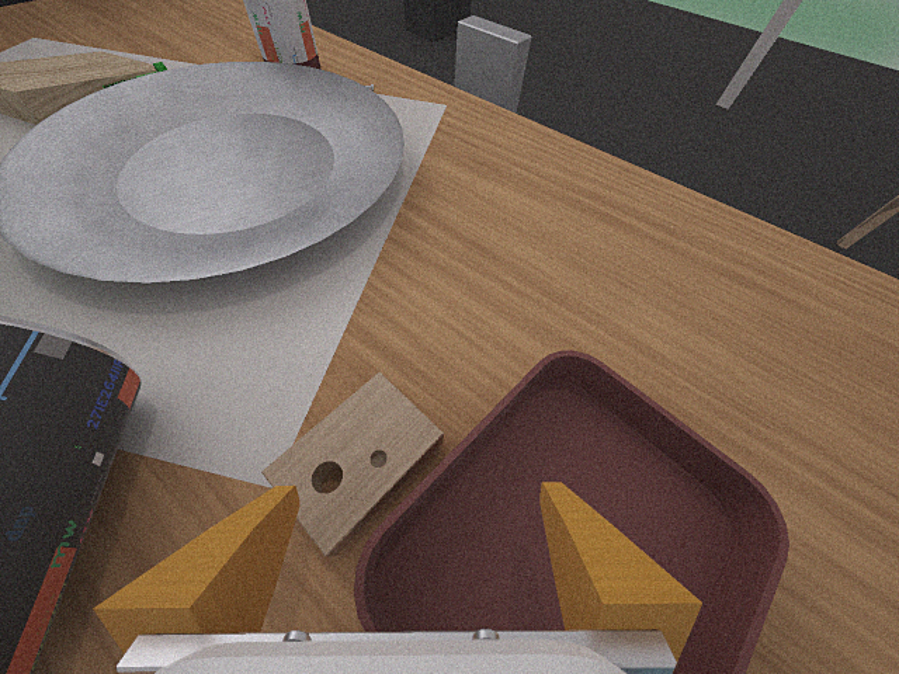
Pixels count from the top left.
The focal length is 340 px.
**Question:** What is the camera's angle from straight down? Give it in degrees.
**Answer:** 32°.

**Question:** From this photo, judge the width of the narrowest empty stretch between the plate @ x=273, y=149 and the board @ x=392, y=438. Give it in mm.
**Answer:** 89mm.

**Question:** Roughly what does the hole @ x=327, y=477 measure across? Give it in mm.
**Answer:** 12mm.

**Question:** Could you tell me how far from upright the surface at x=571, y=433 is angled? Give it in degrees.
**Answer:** 90°.

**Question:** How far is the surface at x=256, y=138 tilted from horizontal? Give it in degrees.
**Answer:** 0°.

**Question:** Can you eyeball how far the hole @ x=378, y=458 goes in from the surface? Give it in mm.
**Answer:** 5mm.

